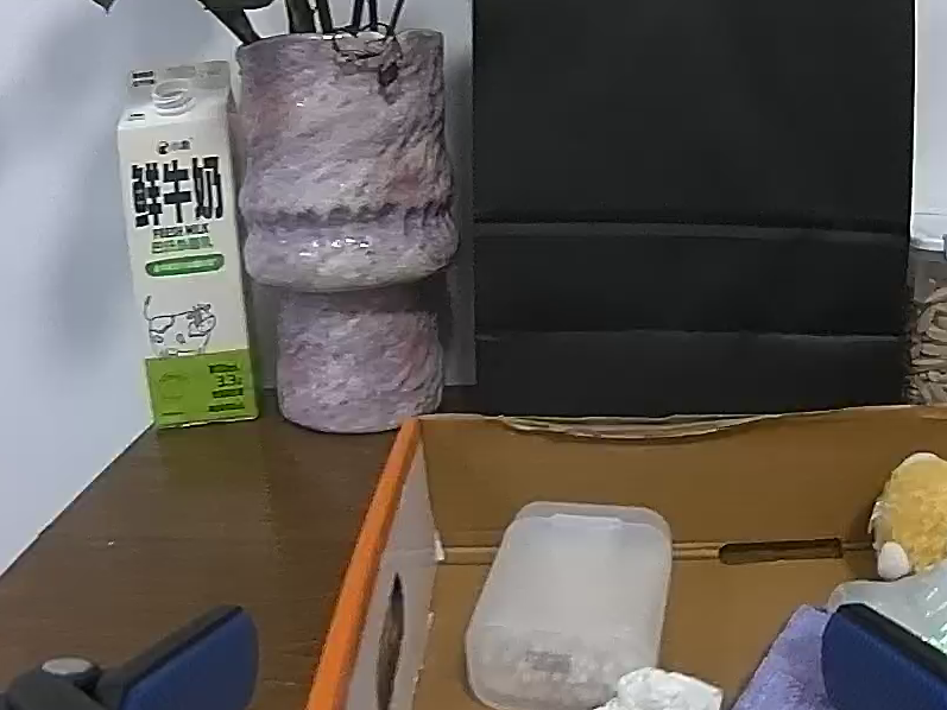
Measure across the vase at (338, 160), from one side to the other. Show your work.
Physical size ≈ 12.1 cm
Opposite edges: (244, 168), (447, 152)
Size in the image = √((447 - 244)² + (168 - 152)²) = 204 px
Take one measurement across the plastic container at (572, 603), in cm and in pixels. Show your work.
Physical size ≈ 6.4 cm
Opposite edges: (478, 599), (661, 619)
Size in the image = √((661 - 478)² + (619 - 599)²) = 184 px
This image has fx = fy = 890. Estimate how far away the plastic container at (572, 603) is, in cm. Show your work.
Depth = focal length × physical size / size in the image = 890 × 6.4 / 184 = 31.0 cm
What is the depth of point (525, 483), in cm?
38.4
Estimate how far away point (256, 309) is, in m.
0.570
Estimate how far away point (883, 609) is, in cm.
25.3
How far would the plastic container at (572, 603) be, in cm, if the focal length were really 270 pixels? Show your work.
Depth = focal length × physical size / size in the image = 270 × 6.4 / 184 = 9.4 cm
